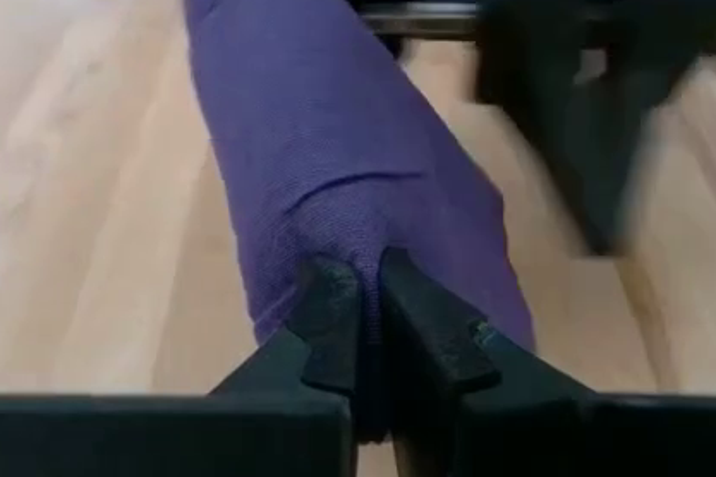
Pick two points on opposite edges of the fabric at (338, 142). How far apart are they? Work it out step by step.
Actual size ≈ 5.1 cm
Opposite edges: (222, 171), (438, 119)
Apparent size = √((438 - 222)² + (171 - 119)²) = 222 px
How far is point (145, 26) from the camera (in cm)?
43.6
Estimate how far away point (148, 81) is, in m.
0.382
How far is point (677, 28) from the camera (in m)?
0.167
